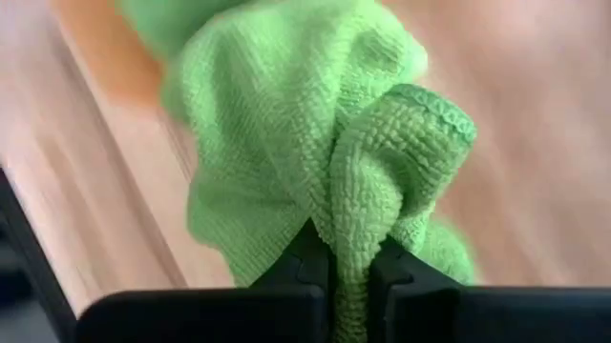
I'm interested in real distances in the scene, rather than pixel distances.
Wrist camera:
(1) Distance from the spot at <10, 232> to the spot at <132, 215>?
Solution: 0.103 m
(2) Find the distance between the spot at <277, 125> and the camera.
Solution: 0.097 m
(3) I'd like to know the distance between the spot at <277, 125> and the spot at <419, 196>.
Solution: 0.047 m
